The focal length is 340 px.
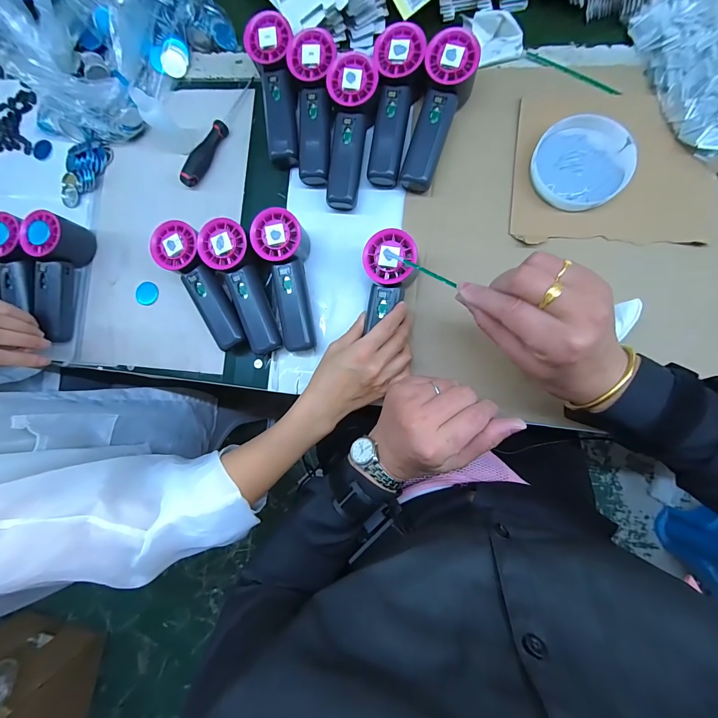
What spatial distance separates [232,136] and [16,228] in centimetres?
28.8

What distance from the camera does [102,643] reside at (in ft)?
3.672

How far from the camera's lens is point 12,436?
1.252 feet

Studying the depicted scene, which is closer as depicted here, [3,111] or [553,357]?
[553,357]

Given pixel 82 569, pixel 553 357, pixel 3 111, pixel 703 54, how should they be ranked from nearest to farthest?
pixel 553 357
pixel 82 569
pixel 703 54
pixel 3 111

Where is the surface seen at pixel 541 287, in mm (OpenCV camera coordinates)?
(123, -49, 225)

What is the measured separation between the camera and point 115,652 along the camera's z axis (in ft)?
3.736

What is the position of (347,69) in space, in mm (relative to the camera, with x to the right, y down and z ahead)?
(-13, -321, 367)

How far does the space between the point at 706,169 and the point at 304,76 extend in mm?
452

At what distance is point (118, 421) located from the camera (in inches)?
19.97

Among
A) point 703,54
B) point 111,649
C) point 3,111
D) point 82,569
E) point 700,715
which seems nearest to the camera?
point 700,715

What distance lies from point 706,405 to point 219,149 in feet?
1.854

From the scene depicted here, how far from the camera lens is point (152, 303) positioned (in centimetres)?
43.9

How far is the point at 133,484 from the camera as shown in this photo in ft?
1.193

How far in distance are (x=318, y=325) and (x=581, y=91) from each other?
40.8 centimetres

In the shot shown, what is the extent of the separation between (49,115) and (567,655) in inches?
29.89

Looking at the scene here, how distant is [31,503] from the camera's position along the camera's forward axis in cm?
29.5

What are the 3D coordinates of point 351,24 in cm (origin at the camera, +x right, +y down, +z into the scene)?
(-1.0, -42.6, 42.0)

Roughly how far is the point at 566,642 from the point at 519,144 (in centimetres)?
45.6

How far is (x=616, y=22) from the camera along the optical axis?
0.397 m

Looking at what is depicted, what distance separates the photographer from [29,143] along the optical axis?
0.481m

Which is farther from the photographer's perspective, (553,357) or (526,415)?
(526,415)

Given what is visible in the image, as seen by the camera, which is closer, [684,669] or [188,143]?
[684,669]
